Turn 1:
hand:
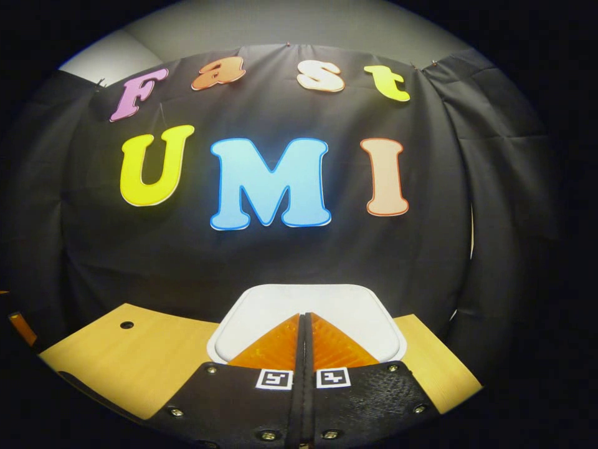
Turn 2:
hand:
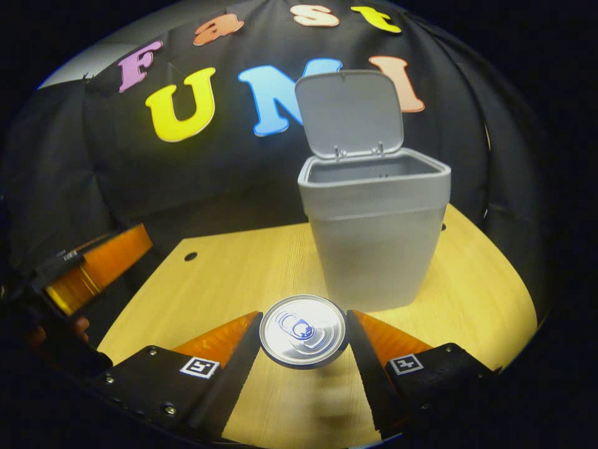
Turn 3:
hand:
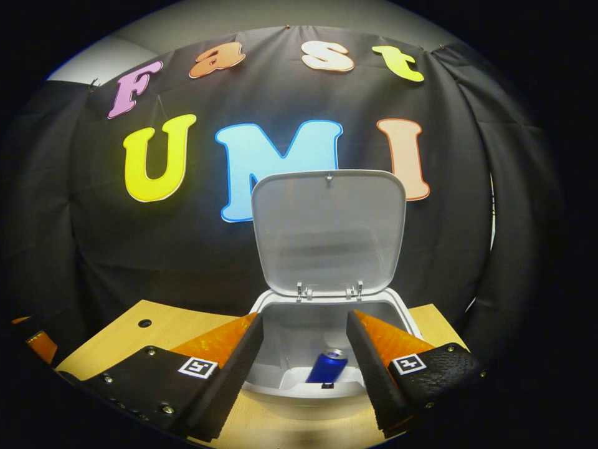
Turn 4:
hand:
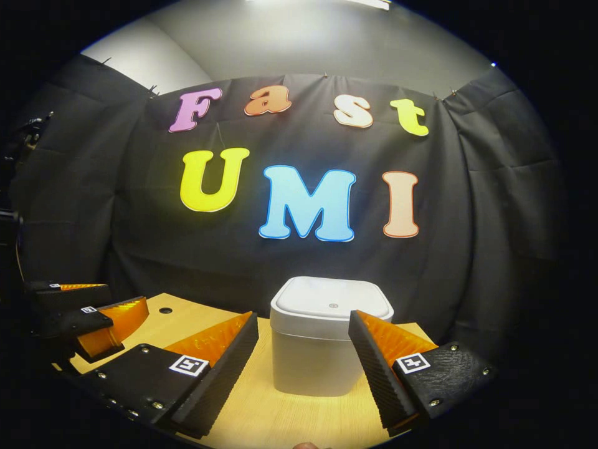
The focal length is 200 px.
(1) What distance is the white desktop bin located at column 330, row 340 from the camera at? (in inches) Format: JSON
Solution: {"answer_in": 9.1}
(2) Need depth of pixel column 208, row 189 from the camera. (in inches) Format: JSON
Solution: {"answer_in": 26.8}
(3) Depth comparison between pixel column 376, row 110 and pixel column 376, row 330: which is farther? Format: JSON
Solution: {"answer": "pixel column 376, row 110"}
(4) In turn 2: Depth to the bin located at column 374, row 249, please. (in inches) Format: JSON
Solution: {"answer_in": 9.4}
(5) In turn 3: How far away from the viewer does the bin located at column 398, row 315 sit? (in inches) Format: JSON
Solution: {"answer_in": 8.2}
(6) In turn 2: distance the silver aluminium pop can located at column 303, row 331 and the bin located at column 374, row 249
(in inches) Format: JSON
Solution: {"answer_in": 6.3}
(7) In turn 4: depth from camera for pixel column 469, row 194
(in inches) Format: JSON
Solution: {"answer_in": 25.9}
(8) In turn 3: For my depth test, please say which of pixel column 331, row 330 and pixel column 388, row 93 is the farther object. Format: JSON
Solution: {"answer": "pixel column 388, row 93"}
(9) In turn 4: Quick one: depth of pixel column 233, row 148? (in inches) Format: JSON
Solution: {"answer_in": 27.8}
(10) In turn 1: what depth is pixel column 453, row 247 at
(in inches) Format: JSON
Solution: {"answer_in": 22.9}
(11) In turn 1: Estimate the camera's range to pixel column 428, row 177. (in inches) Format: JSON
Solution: {"answer_in": 22.9}
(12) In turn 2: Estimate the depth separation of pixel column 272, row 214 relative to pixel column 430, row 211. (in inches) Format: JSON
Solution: {"answer_in": 19.8}
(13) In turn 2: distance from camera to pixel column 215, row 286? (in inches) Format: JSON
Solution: {"answer_in": 17.9}
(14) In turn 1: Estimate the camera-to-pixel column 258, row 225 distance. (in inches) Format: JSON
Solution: {"answer_in": 21.3}
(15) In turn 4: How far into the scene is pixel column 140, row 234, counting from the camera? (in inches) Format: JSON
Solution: {"answer_in": 26.8}
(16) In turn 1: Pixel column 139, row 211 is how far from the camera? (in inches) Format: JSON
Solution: {"answer_in": 18.8}
